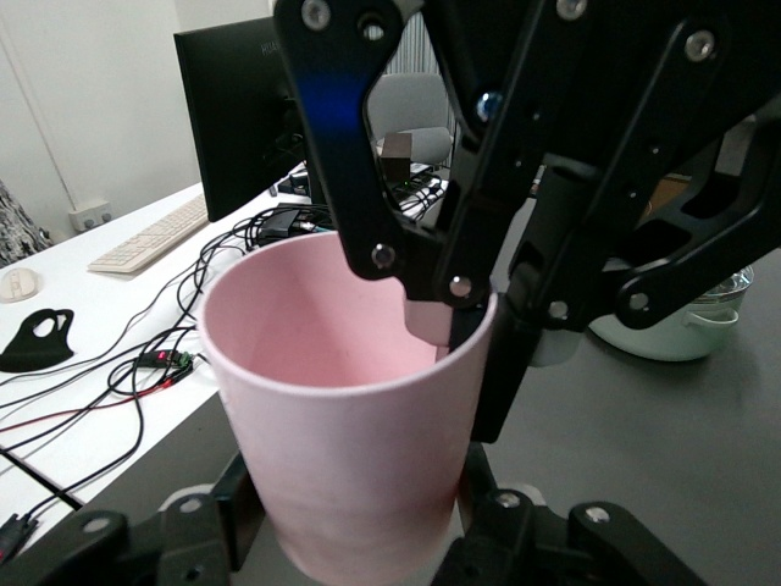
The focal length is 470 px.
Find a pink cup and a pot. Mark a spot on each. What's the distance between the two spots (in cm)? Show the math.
Pink cup: pixel (350, 424), depth ≈ 9.4 cm
Pot: pixel (696, 330), depth ≈ 70.5 cm
Offset across the image ≈ 46.3 cm
Depth offset = 70.5 - 9.4 = 61.1 cm
Distance = sqrt(offset across the image^2 + depth offset^2) = sqrt(46.3^2 + 61.1^2) = 76.7 cm
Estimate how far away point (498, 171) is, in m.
0.10
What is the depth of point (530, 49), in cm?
9.0
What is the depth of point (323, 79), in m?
0.09
